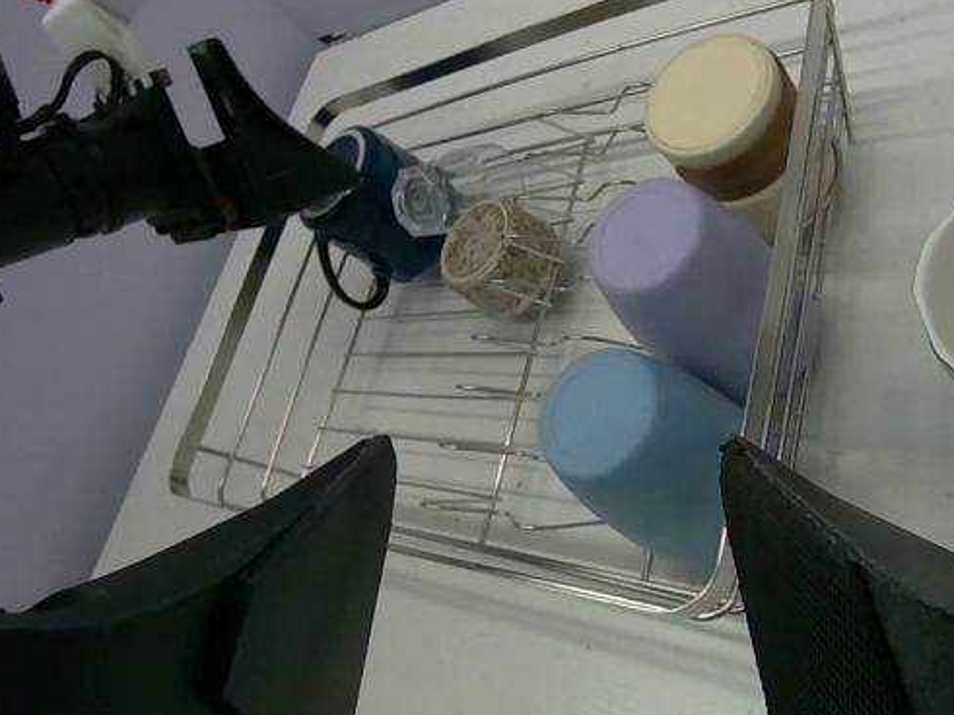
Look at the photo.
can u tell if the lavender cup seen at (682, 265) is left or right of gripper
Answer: Right
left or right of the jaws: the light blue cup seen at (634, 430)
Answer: Right
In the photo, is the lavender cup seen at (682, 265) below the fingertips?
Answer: No
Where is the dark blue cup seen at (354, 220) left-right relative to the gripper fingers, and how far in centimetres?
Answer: 13.8 cm to the left
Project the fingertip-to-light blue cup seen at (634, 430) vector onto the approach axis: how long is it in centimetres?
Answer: 5.9 cm
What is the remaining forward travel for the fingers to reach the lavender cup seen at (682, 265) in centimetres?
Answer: 11.9 cm
